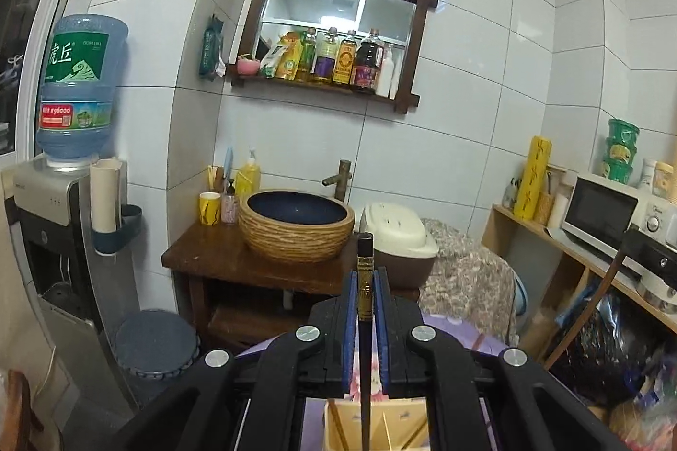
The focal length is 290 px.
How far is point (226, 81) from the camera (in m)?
1.007
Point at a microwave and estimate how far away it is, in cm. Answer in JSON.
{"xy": [604, 211], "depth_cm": 76.8}
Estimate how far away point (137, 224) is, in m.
0.646
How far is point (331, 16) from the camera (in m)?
1.003
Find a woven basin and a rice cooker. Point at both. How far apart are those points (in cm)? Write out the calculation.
Woven basin: pixel (295, 226), depth ~ 77.7 cm
Rice cooker: pixel (398, 235), depth ~ 76.8 cm
Gap in the image plane ~ 27.6 cm
Depth gap = 77.7 - 76.8 = 0.9 cm
Distance = sqrt(gap in the image plane**2 + depth gap**2) = sqrt(27.6**2 + 0.9**2) = 27.6 cm
